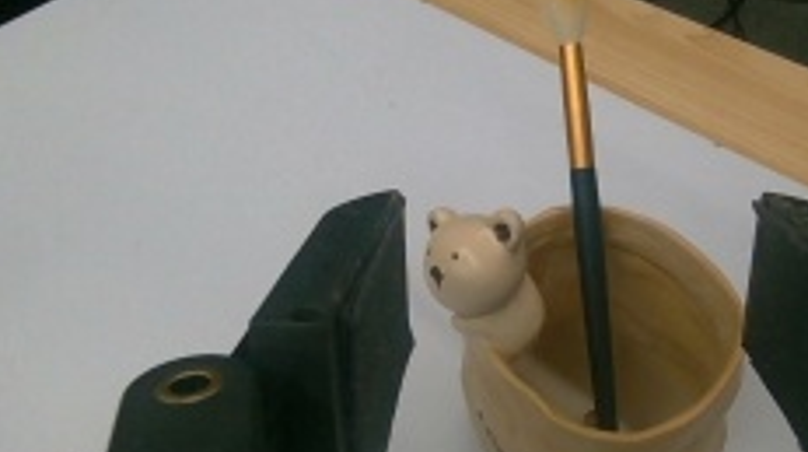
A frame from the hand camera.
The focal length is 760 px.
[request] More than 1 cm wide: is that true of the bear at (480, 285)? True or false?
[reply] True
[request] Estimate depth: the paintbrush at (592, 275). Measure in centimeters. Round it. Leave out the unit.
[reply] 22
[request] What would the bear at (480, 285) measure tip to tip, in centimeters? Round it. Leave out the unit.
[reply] 4
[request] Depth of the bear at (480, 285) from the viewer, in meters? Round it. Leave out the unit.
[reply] 0.19
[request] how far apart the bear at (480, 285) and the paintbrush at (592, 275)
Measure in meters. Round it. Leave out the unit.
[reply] 0.04
